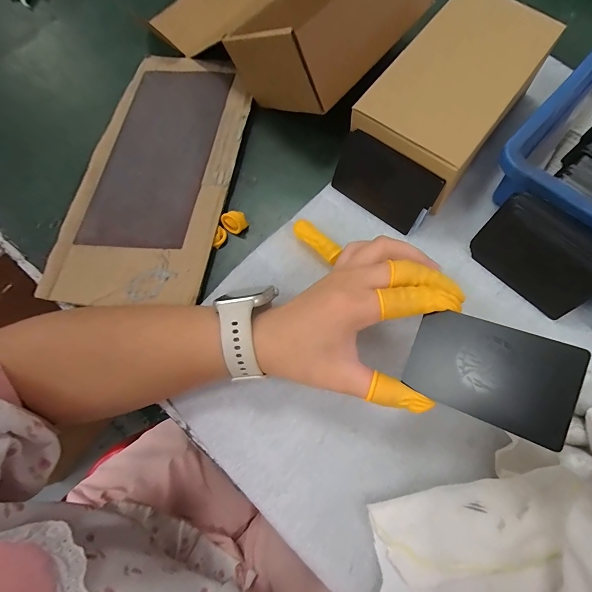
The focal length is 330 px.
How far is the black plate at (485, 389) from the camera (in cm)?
18.8
